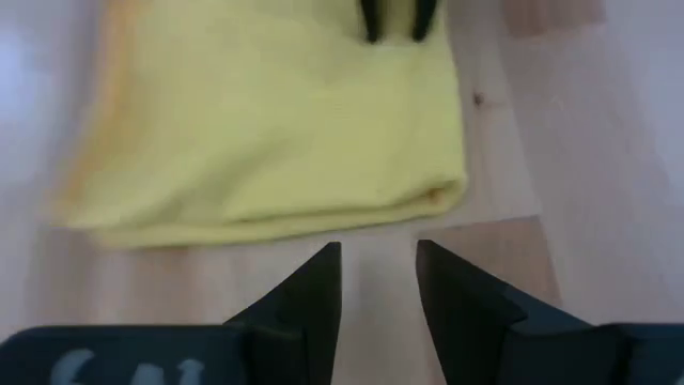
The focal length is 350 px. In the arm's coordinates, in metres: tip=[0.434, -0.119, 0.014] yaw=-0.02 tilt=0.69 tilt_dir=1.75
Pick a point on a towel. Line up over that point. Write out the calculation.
Towel: at (278, 127)
Spot straight below the gripper: (380, 262)
Error right in the picture ≈ -0.037 m
Error up in the picture ≈ 0.052 m
Picture right, in the arm's axes = (cos(yaw), sin(yaw)) = (cos(-0.02), sin(-0.02)) = (1.000, -0.020)
Picture up, in the arm's axes = (-sin(yaw), cos(yaw)) = (0.020, 1.000)
Move = error right * picture right + error up * picture up = -0.037 * (1.000, -0.020) + 0.052 * (0.020, 1.000) = (-0.036, 0.053) m
Target = tip + move = (0.434, -0.119) + (-0.036, 0.053) = (0.398, -0.066) m
Length of the move = sqrt((-0.036)^2 + 0.053^2) = 0.064 m
Lined up before moving (within 0.02 m)? 0.064 >= 0.02, so no
